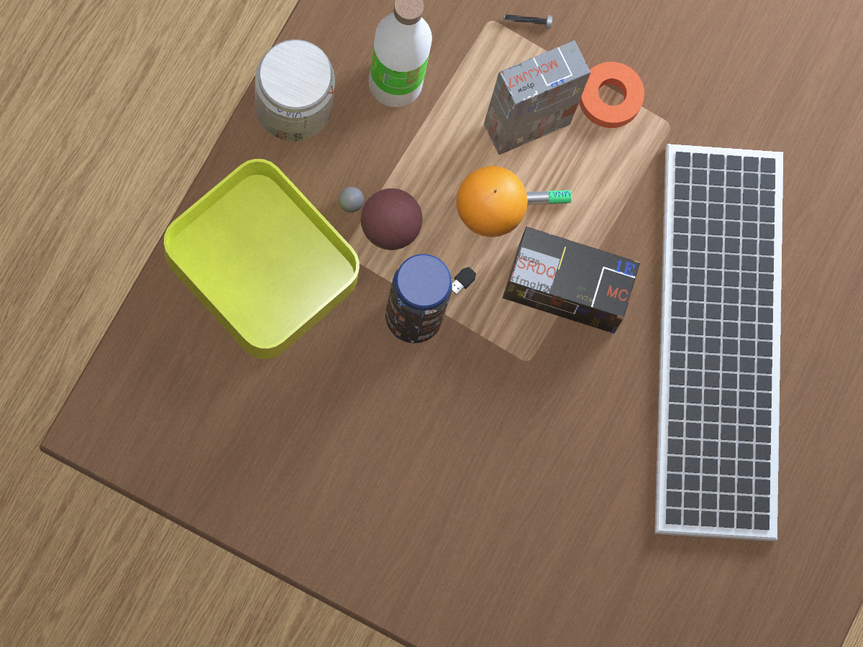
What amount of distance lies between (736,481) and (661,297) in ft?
0.710

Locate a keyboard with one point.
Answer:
(720,343)

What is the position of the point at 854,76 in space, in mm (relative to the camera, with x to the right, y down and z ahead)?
(475, -277, 2836)

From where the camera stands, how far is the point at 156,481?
2.666m

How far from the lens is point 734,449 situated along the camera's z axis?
8.869 ft

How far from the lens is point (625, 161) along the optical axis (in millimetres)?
2791

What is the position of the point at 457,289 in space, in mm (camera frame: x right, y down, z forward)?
(28, -37, 2734)

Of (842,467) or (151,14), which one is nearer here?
(842,467)

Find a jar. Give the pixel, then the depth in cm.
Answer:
(294, 90), 267.2 cm

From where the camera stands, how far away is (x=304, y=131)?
2.736 metres

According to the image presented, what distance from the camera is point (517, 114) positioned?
265.6 centimetres

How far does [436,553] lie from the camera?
2.669m

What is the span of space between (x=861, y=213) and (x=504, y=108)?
1.418ft

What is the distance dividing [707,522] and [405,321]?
38.7 centimetres

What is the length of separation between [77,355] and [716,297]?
3.664ft

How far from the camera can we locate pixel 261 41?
3.648 meters

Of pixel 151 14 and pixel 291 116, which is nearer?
pixel 291 116

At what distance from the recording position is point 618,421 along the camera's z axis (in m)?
2.719
